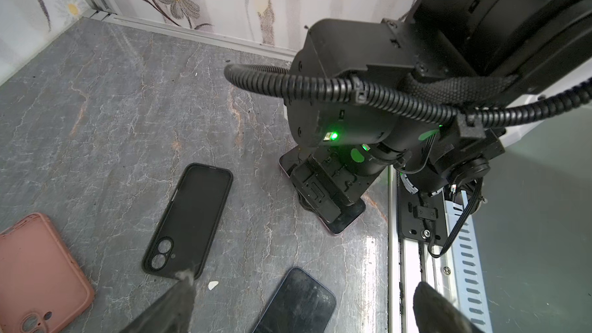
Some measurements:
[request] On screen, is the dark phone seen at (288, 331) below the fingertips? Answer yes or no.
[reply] Yes.
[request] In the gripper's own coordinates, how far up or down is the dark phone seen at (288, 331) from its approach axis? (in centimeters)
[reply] Down 19.3 cm.
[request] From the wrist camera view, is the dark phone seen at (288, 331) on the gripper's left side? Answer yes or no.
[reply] Yes.
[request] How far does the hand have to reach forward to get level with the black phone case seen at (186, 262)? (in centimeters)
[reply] 14.3 cm.
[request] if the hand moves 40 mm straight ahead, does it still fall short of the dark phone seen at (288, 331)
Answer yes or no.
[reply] Yes.
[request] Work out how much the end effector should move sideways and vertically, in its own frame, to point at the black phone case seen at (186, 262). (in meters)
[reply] Left 0.151 m, down 0.148 m.
